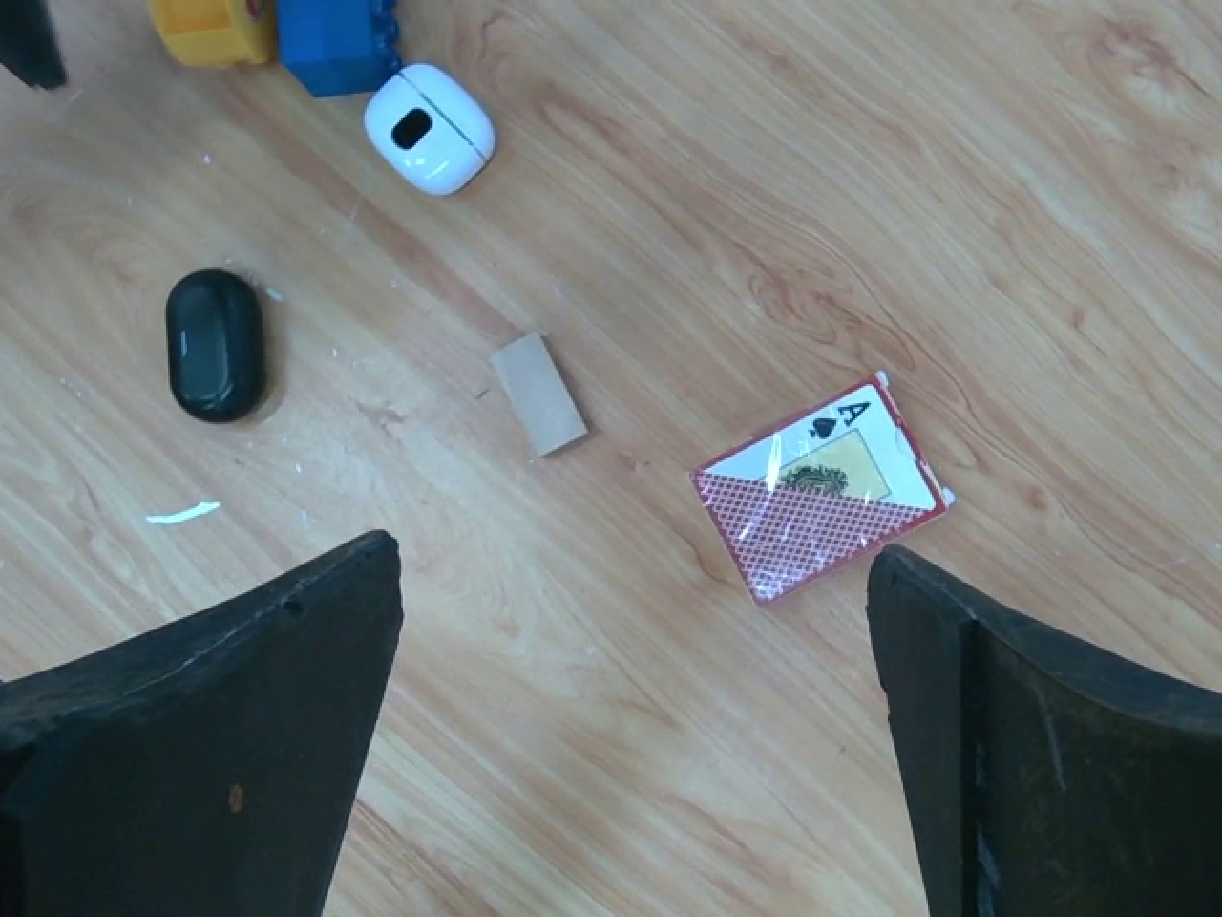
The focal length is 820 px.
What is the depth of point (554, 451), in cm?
36.5
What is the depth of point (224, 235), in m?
0.371
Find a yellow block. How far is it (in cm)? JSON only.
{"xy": [216, 39], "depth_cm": 33.0}
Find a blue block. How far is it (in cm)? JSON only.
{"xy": [350, 48], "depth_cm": 34.1}
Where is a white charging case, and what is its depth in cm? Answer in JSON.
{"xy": [428, 128], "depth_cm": 35.1}
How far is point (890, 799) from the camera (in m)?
0.361
